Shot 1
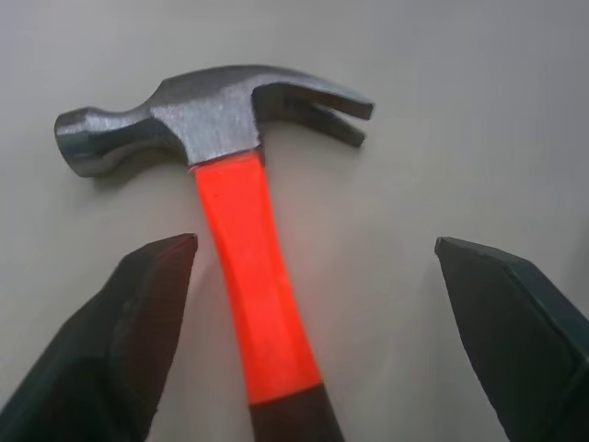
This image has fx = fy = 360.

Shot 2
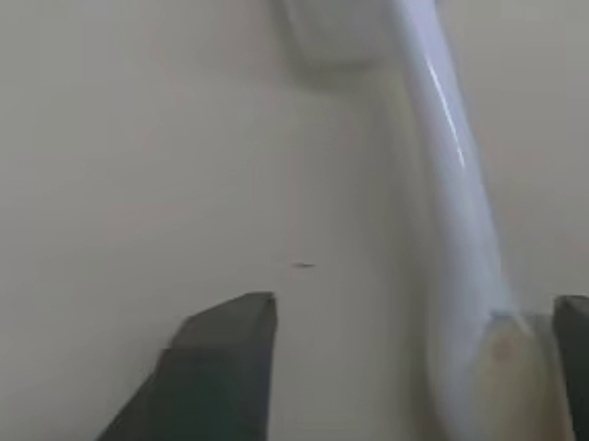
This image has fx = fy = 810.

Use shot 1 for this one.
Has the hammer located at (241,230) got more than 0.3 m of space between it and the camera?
Nope
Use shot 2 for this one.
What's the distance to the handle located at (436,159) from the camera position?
The camera is 0.11 m from the handle located at (436,159).
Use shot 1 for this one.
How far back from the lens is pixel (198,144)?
Somewhere near 0.12 m.
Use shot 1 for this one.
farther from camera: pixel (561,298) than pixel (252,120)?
Nope
